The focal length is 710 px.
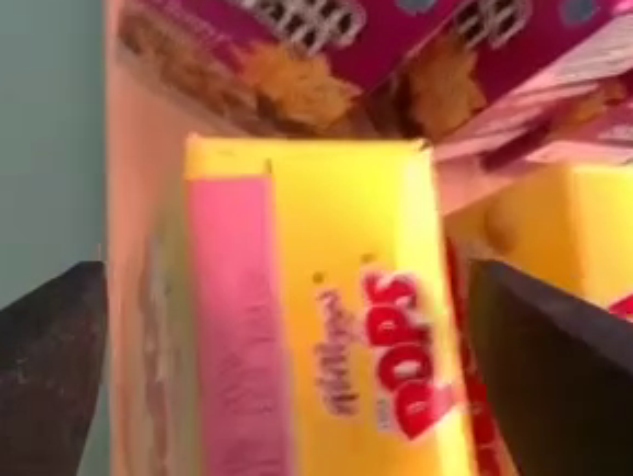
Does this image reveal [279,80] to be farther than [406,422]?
Yes

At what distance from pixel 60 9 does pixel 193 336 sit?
20.7 centimetres

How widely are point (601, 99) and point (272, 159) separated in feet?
0.427

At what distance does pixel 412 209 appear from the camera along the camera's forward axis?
115 mm

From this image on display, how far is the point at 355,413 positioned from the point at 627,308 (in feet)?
0.171

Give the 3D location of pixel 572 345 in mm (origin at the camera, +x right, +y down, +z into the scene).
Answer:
(28, 12, 83)

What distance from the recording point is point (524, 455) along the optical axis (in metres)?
0.096

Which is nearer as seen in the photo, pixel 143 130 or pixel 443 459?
pixel 443 459

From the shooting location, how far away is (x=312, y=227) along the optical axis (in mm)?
109

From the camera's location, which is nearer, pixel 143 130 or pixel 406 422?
pixel 406 422

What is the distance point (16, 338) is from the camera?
76 millimetres

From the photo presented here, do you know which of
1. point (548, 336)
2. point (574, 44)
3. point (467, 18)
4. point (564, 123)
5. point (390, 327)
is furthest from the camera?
point (564, 123)

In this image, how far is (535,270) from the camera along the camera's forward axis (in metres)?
0.137

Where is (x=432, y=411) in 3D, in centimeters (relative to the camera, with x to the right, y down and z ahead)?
(1.7, 2.5, 10.9)

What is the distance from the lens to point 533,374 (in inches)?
3.63

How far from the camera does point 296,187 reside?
0.110 meters

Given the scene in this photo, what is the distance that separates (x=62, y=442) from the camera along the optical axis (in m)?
0.084

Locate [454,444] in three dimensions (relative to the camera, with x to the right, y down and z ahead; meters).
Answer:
(0.020, 0.030, 0.109)

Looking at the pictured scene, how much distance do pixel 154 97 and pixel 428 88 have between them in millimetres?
88

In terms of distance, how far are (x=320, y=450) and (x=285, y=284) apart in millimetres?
24

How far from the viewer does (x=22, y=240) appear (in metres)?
0.239

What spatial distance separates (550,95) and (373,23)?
0.214 ft

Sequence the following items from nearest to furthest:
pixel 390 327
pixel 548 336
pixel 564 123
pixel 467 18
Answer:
pixel 548 336 < pixel 390 327 < pixel 467 18 < pixel 564 123
